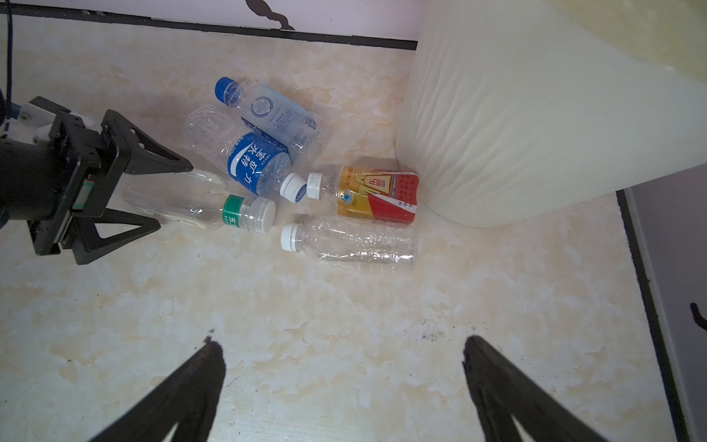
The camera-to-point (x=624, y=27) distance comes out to 94 millimetres.
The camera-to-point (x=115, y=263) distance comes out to 308 millimetres.
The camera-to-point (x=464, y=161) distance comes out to 216 millimetres.
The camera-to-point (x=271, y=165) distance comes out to 286 millimetres.
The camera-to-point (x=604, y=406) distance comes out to 271 millimetres.
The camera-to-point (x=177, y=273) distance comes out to 306 millimetres.
